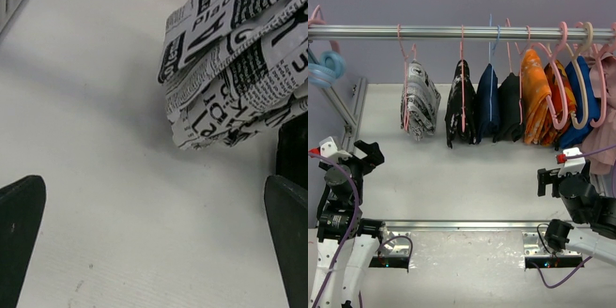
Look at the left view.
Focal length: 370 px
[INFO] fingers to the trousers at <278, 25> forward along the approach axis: 18 cm
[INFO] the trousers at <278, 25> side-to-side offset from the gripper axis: right: 9 cm
